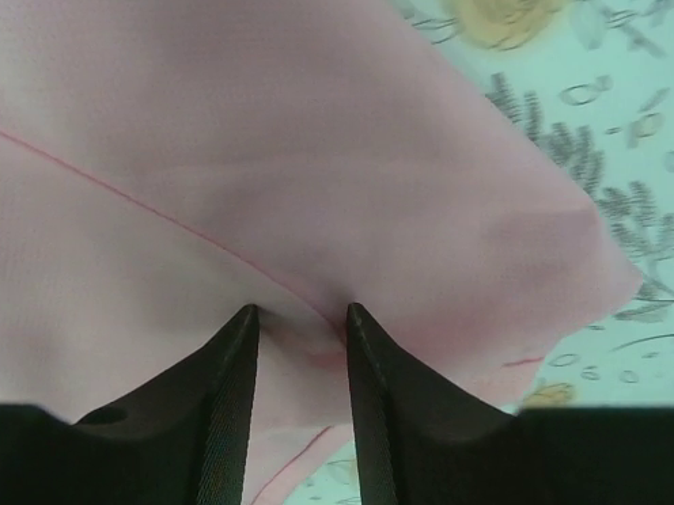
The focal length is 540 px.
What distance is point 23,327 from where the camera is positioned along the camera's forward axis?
0.130 metres

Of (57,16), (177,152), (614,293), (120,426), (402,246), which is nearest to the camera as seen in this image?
(120,426)

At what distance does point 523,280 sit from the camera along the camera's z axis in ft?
0.521

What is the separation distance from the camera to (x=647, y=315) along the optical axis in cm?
18.1

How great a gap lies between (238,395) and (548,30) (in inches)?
4.14

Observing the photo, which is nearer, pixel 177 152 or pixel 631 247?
pixel 177 152

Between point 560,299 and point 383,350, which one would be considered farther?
point 560,299

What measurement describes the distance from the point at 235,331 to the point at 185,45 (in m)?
0.064

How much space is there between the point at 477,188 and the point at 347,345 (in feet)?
0.176

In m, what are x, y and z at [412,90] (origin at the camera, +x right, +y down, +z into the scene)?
(0.018, -0.038, 0.125)

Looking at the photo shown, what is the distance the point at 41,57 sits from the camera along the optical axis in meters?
0.106

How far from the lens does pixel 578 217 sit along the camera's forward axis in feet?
0.489

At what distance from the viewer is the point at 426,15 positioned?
116 millimetres

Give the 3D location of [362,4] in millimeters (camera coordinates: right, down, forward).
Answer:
(5, -53, 113)

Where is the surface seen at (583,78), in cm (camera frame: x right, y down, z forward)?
(5.9, -4.2, 13.1)

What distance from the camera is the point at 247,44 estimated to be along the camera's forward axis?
116 millimetres

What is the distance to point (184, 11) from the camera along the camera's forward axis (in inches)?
4.34

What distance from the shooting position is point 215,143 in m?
0.126

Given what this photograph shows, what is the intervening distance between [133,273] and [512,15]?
0.109 meters

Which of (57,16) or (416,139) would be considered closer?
(57,16)

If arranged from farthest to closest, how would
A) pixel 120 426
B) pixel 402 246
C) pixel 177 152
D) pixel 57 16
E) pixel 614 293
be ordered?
pixel 614 293
pixel 402 246
pixel 177 152
pixel 57 16
pixel 120 426

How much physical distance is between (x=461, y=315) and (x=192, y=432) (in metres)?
0.112
